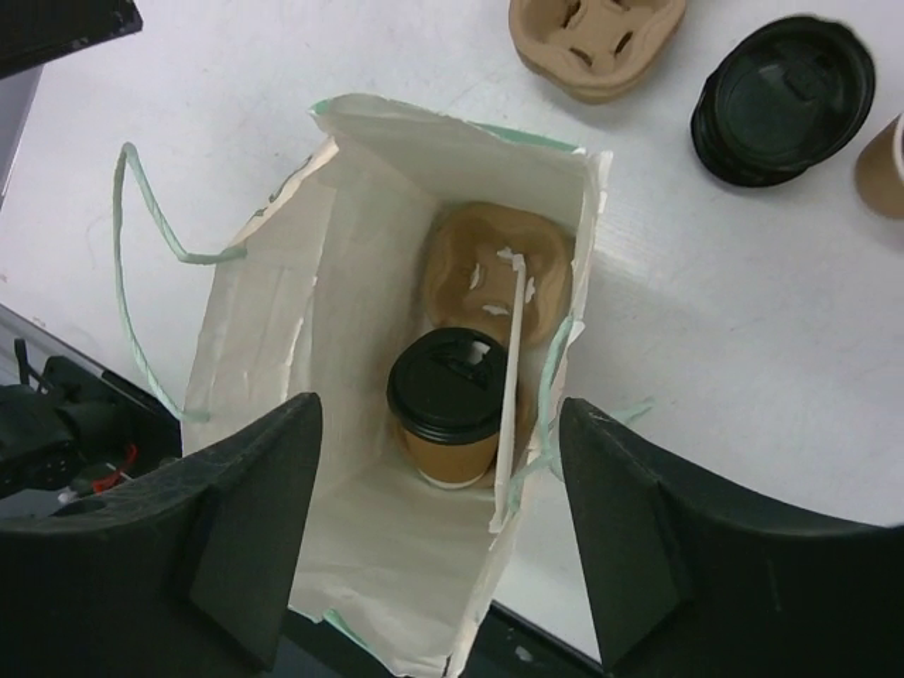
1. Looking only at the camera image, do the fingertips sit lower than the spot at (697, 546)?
No.
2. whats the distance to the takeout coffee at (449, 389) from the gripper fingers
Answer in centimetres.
About 21.8 centimetres.
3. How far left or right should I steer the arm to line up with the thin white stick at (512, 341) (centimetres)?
4.6 centimetres to the right.
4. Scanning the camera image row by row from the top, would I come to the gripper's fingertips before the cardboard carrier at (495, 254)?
No.
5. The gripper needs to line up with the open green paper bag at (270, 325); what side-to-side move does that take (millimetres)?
81 millimetres to the left.
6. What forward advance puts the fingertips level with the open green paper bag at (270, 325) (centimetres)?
About 9.0 centimetres.
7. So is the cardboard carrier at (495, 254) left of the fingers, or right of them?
Right.
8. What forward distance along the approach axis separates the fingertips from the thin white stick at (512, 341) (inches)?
About 6.5 inches.
